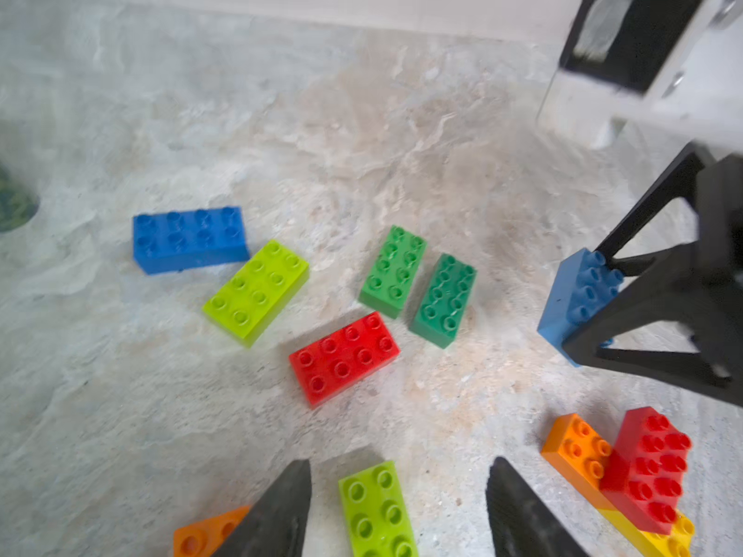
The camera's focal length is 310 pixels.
1. In the direction the gripper is pointing, how far off is the lime brick near x=255, y=289?
approx. 4.4 inches
2. How far ahead of the fingertips is the blue brick near x=188, y=238, measured along the gripper's pointing direction?
approx. 5.2 inches
3. how far left or right do the fingers have to go to be in line with the blue brick near x=188, y=238
left by 5.3 inches
4. Going by the picture from the wrist, should the gripper shift up or shift down to point at the blue brick near x=188, y=238?
up
5. To center the lime brick near x=255, y=289 on the gripper's axis, what sideways and vertical motion is required?
left by 3.6 inches and up by 0.0 inches
